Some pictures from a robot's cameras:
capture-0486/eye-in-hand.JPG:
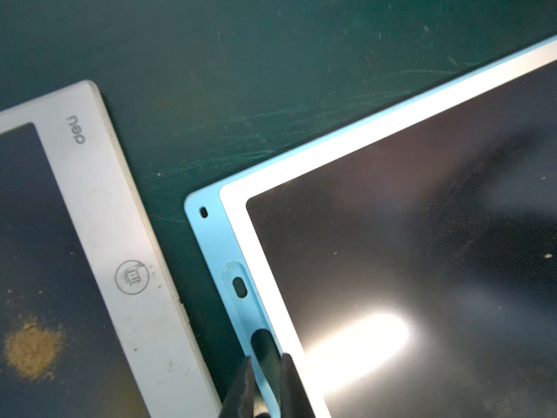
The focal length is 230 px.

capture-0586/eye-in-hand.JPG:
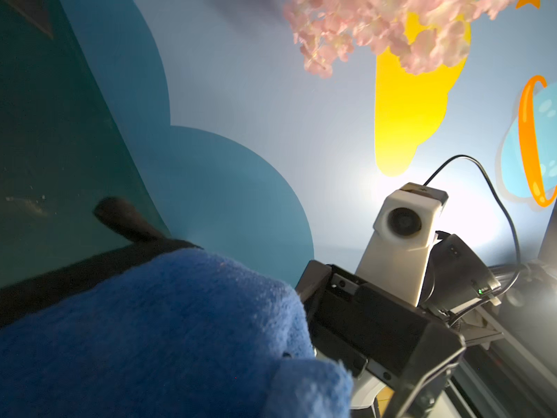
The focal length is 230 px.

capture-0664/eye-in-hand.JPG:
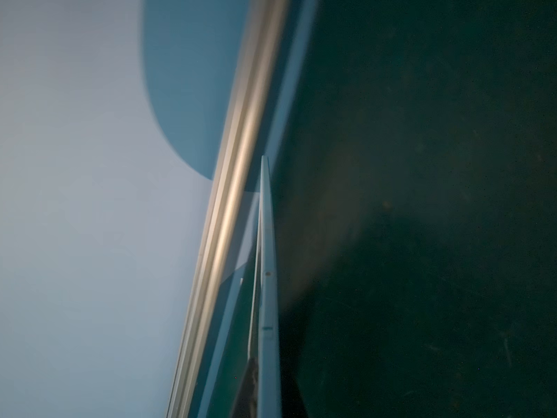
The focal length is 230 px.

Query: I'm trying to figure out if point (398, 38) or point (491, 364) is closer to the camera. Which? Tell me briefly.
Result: Point (491, 364) is nearer the lens.
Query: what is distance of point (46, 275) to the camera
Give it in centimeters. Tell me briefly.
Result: Close to 22.0 centimetres.
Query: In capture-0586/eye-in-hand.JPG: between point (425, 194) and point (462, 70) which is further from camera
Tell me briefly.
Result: Point (462, 70) is the more distant one.
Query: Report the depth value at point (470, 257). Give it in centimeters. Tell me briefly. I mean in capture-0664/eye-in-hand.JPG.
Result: 15.5 centimetres, roughly.
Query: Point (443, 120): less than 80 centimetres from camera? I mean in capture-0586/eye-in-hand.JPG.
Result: yes
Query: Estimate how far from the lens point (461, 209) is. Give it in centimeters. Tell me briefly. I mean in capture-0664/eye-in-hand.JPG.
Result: Depth: 16.2 centimetres.
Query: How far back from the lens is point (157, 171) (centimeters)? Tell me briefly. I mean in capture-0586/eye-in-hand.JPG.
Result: 48.1 centimetres, roughly.
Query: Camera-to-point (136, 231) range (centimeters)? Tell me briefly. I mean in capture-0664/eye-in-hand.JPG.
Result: Somewhere near 25.4 centimetres.
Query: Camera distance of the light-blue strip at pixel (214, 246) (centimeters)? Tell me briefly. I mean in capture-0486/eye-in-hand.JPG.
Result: 10.0 centimetres or so.
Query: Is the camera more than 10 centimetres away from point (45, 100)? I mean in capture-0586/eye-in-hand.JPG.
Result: yes
